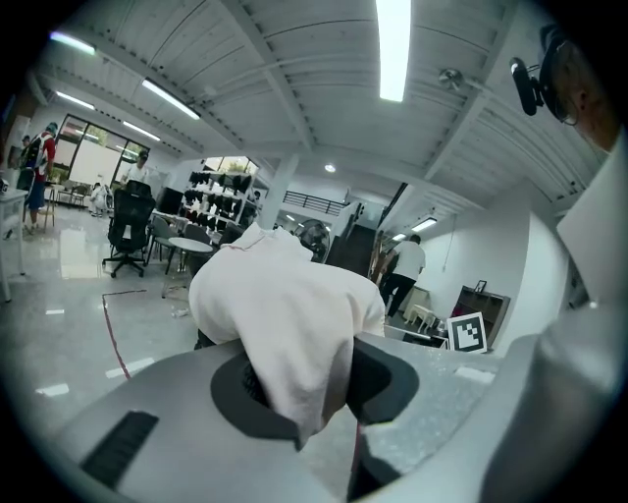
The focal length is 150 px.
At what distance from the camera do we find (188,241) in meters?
1.464

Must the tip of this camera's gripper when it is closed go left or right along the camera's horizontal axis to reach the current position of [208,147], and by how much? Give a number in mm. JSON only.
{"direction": "left", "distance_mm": 2939}

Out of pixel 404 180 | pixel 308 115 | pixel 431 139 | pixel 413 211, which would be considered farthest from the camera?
pixel 413 211

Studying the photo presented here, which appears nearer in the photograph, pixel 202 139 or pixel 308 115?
pixel 308 115

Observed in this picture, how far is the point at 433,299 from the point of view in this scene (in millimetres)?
2583

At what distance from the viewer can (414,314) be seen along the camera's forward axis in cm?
246.6

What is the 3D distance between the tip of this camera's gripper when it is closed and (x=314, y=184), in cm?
521.7

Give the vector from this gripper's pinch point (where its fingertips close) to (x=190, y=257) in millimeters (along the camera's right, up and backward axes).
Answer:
(-433, 33, -317)

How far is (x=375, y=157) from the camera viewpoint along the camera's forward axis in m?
2.091

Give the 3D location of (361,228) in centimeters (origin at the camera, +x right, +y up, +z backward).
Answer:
(157.9, 78.3, -473.7)

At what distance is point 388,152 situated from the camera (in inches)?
76.45

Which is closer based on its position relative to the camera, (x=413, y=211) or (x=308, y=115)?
(x=308, y=115)

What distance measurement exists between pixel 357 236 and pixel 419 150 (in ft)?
10.788

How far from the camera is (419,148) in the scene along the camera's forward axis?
1554 millimetres

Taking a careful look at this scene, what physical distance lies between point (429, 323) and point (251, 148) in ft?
16.437

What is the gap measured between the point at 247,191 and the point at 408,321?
148.38 inches

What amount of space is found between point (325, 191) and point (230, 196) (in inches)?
128.57

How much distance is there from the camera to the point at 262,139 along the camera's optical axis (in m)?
2.627

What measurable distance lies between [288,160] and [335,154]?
2.800 ft

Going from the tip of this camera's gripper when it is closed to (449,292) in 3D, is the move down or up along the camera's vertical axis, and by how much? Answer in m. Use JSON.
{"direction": "down", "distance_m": 0.704}

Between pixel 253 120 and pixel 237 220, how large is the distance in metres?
1.868

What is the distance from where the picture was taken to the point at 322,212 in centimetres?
478.9

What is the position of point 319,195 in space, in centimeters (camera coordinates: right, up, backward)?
(18.7, 187.9, -477.6)

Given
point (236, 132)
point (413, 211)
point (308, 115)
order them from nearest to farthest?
point (308, 115)
point (236, 132)
point (413, 211)

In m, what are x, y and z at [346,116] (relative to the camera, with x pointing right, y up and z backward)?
(0.439, 1.805, -1.540)

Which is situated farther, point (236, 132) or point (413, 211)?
point (413, 211)

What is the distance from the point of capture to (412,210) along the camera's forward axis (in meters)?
3.421
